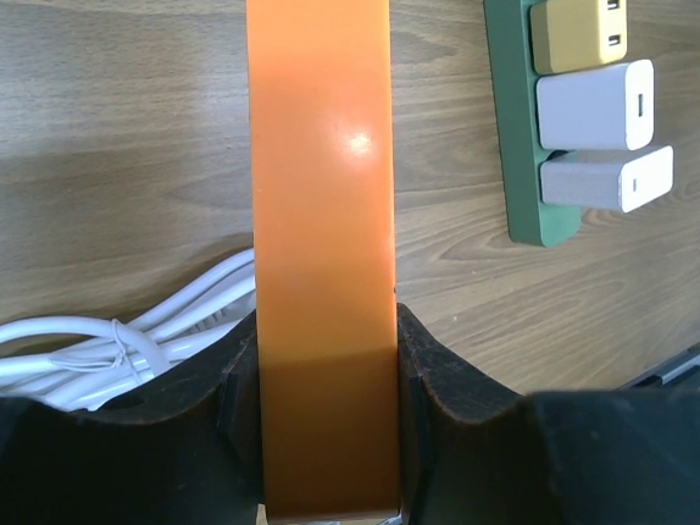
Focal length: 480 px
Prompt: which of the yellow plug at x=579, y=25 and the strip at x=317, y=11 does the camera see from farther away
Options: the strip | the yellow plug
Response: the yellow plug

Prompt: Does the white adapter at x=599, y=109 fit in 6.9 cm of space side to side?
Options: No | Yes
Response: Yes

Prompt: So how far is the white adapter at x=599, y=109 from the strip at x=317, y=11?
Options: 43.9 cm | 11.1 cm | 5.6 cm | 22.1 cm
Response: 22.1 cm

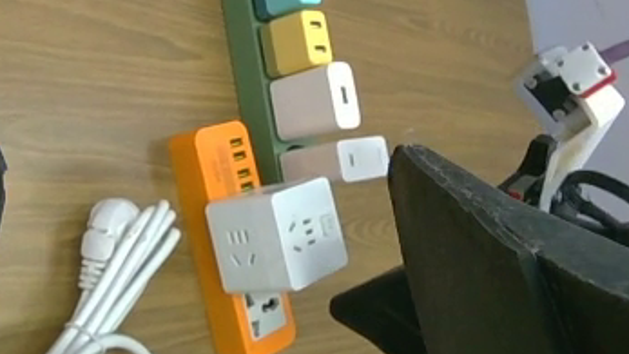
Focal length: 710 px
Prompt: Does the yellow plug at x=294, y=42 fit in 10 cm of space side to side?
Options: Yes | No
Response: Yes

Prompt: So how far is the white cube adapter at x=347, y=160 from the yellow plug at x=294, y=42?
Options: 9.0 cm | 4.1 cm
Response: 9.0 cm

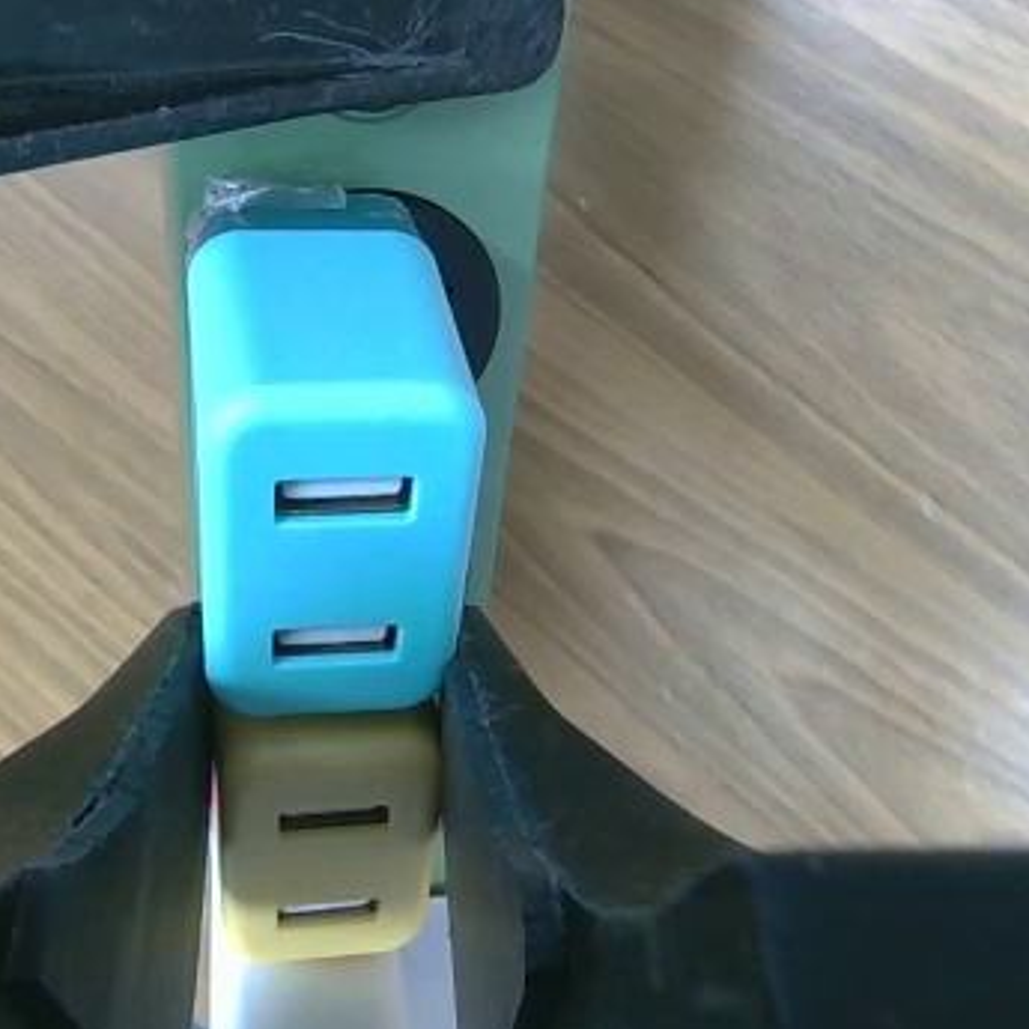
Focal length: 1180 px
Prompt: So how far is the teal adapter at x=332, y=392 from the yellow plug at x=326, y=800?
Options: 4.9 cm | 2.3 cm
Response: 4.9 cm

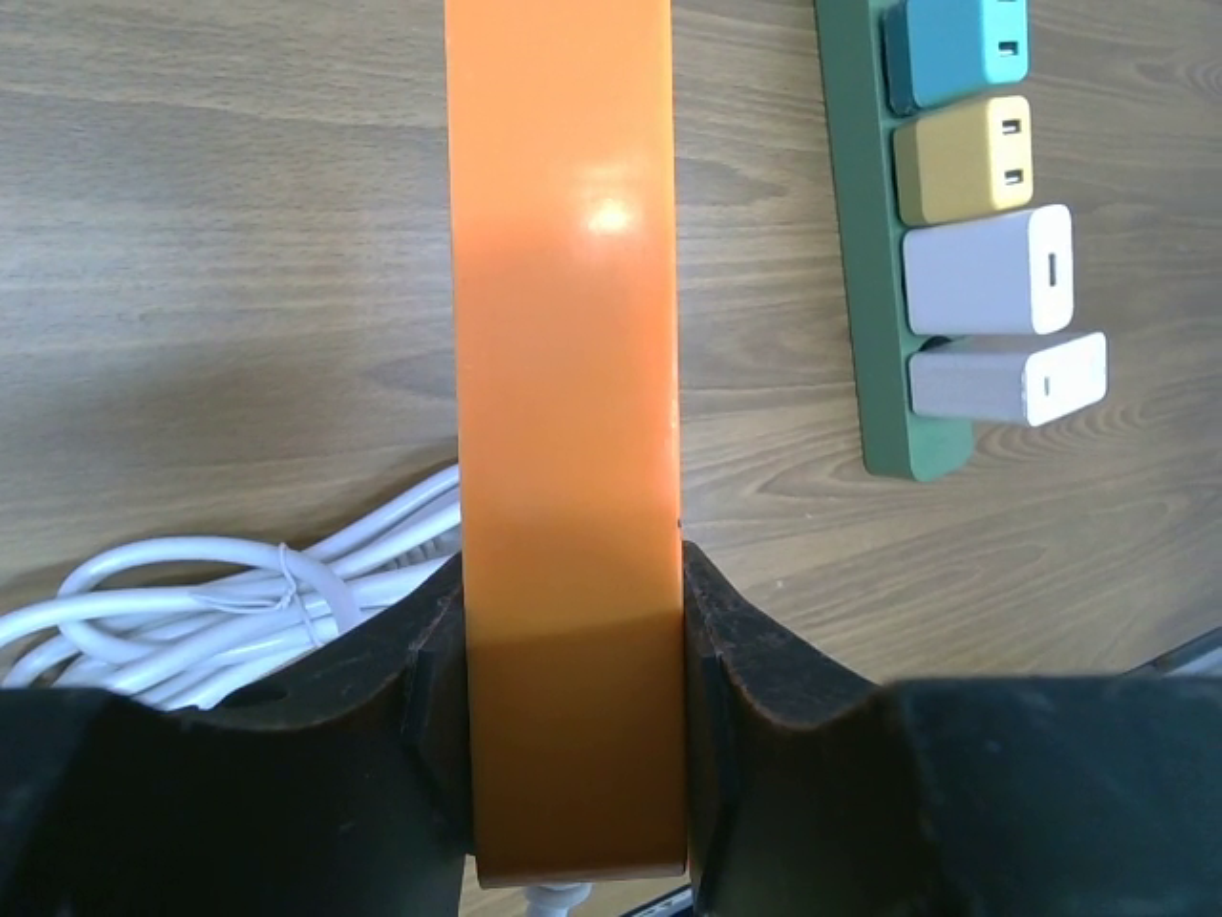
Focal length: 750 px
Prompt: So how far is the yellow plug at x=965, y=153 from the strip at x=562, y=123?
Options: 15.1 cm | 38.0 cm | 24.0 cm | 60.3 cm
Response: 24.0 cm

